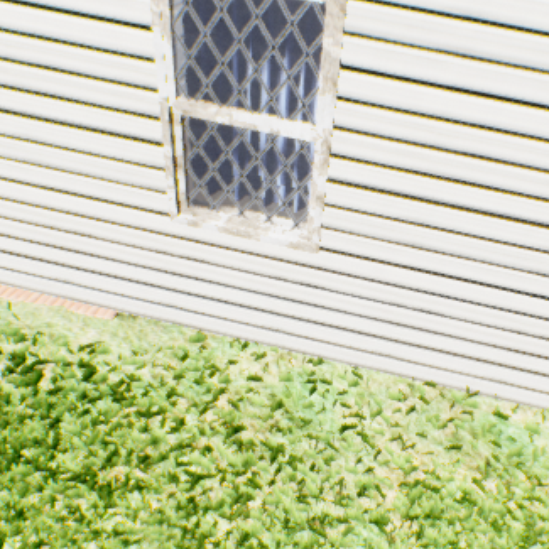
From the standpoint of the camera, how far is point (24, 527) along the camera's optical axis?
297 cm

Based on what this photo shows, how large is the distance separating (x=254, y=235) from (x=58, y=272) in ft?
5.69

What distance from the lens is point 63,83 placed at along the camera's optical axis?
3.50m

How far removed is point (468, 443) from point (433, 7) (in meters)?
2.72

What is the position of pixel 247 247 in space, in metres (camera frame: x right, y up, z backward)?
(-0.16, 0.18, -3.79)

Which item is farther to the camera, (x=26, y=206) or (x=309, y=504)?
(x=26, y=206)

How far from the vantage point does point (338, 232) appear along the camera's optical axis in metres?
3.49

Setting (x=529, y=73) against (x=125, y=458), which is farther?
(x=125, y=458)

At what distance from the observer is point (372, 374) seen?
4.08 meters

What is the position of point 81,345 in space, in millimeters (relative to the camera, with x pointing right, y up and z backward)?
(-1343, -523, -4127)

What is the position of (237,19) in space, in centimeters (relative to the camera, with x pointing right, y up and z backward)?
(-18, 146, -325)

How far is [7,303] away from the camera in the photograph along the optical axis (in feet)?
15.1

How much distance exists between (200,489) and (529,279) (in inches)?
94.0

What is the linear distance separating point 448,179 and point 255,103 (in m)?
1.33

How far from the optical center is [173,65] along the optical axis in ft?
10.5

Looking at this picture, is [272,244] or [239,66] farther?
[272,244]

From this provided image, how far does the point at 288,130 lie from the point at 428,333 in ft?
5.58

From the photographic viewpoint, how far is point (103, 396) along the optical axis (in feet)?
12.5

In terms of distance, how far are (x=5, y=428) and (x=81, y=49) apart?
7.39 feet

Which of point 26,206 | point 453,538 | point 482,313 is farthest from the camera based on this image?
point 26,206

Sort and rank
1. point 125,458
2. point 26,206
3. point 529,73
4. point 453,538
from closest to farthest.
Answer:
point 529,73 → point 453,538 → point 125,458 → point 26,206

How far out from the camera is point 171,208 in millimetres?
3775

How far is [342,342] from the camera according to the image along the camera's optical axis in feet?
13.2
